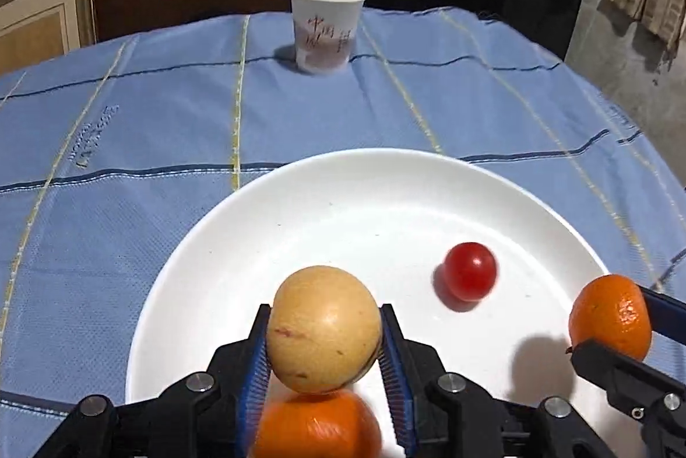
Prompt: Camera-relative depth: does the pale yellow fruit near (x=324, y=325) move closer or farther to get to the small red tomato near (x=470, y=267)?
Response: farther

Prompt: Looking from the round white plate near (x=382, y=214) in the image, is the orange near (x=609, y=310) up or down?
Response: down

Prompt: Image-space vertical direction needed to move the round white plate near (x=382, y=214) onto the pale yellow fruit near (x=324, y=325): up or down?
Response: down

